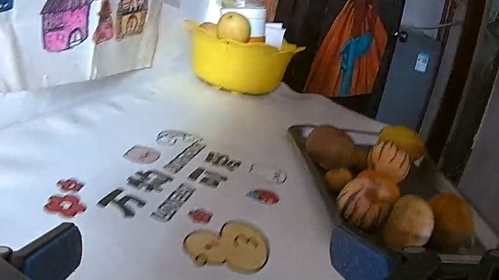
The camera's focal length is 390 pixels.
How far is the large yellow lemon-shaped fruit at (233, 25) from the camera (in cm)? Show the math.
True span ≈ 5.3 cm
Edges: (218, 23), (250, 29)
Span in pixels = √((250 − 218)² + (29 − 23)²) = 33 px
Distance = focal length × true span ÷ span in pixels = 390 × 5.3 ÷ 33 = 62.6 cm
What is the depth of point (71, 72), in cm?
43.4
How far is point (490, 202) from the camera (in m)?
1.216
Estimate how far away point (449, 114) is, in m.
2.205
